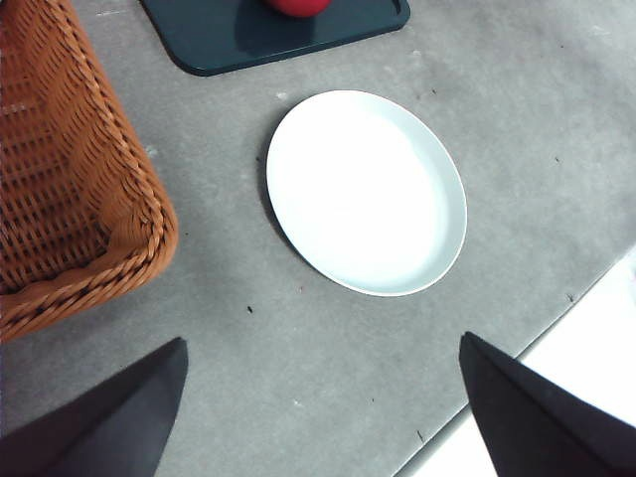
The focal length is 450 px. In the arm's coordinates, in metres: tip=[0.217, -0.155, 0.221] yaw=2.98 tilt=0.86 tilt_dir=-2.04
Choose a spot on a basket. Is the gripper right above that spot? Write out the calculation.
Basket: pixel (69, 190)
Spot straight below the gripper: (223, 411)
Error right in the picture ≈ -0.117 m
Error up in the picture ≈ 0.131 m
Picture right, in the arm's axes = (cos(yaw), sin(yaw)) = (cos(2.98), sin(2.98)) = (-0.987, 0.161)
Picture up, in the arm's axes = (-sin(yaw), cos(yaw)) = (-0.161, -0.987)
Move = error right × picture right + error up × picture up = -0.117 × (-0.987, 0.161) + 0.131 × (-0.161, -0.987) = (0.094, -0.148) m
New position = tip + move = (0.217, -0.155) + (0.094, -0.148) = (0.311, -0.303) m
Length of the move = √(0.094² + (-0.148)²) = 0.175 m
Lined up (within 0.02 m)? 0.175 ≥ 0.02, so no
